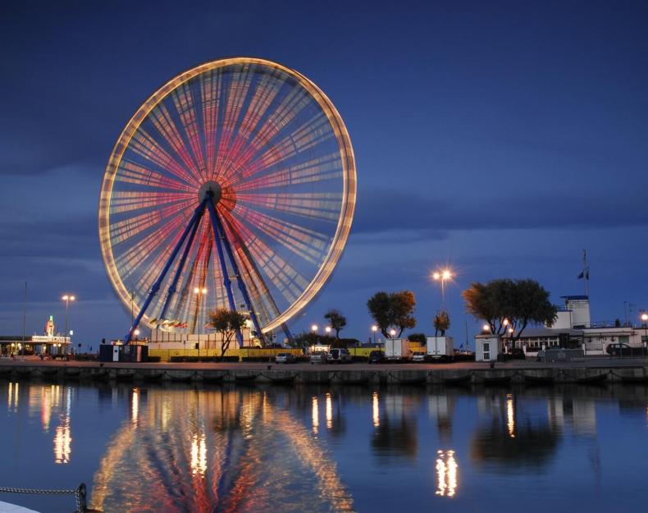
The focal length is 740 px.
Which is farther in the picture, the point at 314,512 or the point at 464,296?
the point at 464,296

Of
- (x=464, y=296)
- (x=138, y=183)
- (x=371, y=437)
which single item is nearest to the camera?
(x=371, y=437)

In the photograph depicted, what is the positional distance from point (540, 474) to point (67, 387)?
38243 mm

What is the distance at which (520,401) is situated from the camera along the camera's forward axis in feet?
104

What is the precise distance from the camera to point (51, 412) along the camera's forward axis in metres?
31.7

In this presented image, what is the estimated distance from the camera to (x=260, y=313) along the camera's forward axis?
53.9 metres

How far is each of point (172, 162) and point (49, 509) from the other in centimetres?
4189

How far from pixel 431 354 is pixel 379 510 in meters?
45.8

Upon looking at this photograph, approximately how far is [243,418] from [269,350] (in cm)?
3715

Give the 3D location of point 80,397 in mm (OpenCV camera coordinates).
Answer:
(-12926, 7498, 39094)

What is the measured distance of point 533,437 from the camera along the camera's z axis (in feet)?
70.8

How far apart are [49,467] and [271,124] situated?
34.5m

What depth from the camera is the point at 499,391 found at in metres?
37.7

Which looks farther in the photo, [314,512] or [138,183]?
[138,183]

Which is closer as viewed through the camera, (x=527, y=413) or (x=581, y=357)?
(x=527, y=413)

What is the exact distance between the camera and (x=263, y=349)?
2522 inches

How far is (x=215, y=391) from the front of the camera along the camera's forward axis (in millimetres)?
41156

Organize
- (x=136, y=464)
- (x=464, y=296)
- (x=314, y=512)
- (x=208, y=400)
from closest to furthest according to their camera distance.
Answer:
(x=314, y=512) < (x=136, y=464) < (x=208, y=400) < (x=464, y=296)

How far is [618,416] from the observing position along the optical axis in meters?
26.2

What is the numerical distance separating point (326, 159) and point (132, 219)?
56.6 ft

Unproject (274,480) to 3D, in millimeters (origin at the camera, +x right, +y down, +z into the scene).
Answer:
(-1079, 4869, 15992)

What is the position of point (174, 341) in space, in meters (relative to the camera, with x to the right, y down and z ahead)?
(-14.06, 7.93, 69.06)

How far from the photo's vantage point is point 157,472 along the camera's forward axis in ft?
56.1
